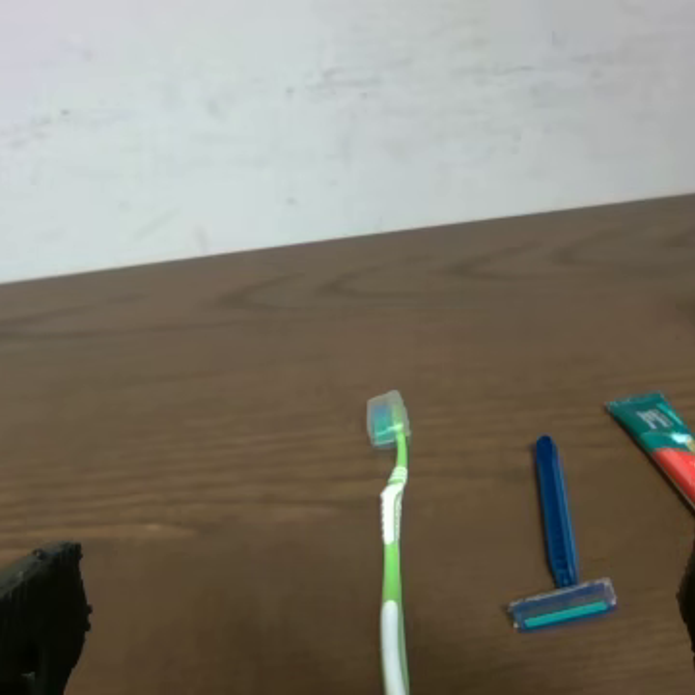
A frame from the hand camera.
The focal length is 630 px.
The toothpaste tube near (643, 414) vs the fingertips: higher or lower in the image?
In the image, the toothpaste tube near (643, 414) appears higher than the fingertips.
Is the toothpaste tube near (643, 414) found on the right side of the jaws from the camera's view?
Yes.
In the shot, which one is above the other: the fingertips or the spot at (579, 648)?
The fingertips appear above the spot at (579, 648) in the shot.
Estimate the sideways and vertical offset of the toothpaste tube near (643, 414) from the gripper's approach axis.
Shift 15.3 cm to the right and 11.5 cm down.
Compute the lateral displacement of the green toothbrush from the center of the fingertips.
That's 0.9 cm to the right.
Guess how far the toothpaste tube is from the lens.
Around 35.1 cm.
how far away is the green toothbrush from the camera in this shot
Roughly 37.3 cm.
